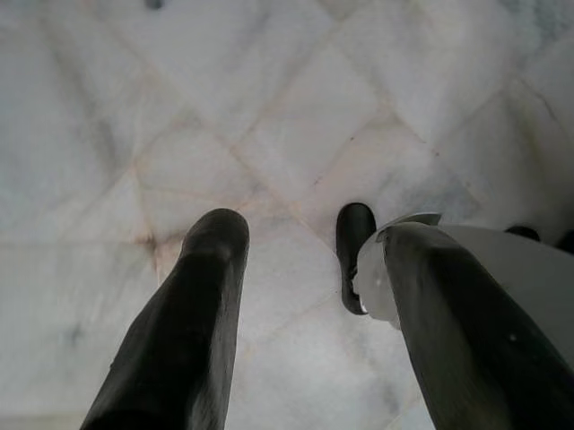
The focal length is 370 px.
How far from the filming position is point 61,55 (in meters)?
0.640

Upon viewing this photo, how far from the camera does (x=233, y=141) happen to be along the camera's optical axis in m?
0.638

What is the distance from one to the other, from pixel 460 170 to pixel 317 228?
0.889 feet

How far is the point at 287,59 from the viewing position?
2.066ft

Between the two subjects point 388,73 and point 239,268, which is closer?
point 239,268

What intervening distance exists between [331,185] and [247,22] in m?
0.319

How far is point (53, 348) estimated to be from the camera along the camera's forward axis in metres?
0.659

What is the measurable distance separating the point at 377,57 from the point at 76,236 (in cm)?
61.8

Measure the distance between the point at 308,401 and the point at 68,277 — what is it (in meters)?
0.488

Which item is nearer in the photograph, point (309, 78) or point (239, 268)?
point (239, 268)

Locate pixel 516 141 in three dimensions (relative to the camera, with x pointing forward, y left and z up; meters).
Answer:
(0.633, -0.395, 0.130)

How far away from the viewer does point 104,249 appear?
25.59 inches

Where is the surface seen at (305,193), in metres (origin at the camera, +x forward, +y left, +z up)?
(0.638, -0.026, 0.038)

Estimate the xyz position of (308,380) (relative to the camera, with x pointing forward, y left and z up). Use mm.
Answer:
(651, -34, -295)

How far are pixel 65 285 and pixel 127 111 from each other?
0.332 meters

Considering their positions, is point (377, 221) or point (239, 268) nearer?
point (239, 268)

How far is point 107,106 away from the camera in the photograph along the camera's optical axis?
64.1cm

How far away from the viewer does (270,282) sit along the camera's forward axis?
2.114 feet

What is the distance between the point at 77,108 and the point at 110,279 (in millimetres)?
311

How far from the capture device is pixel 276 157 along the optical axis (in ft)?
2.088

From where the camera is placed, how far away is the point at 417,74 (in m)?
0.628
